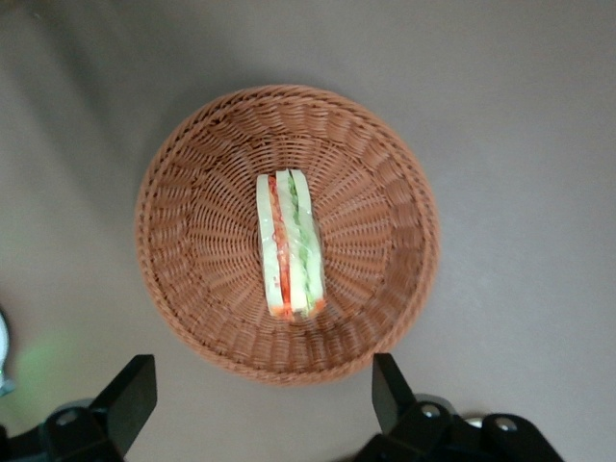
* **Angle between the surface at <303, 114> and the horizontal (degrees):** 58°
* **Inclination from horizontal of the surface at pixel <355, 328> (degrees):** 54°
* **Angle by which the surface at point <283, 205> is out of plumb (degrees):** 42°
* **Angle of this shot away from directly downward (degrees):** 13°
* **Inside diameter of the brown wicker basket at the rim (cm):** 27.2 centimetres
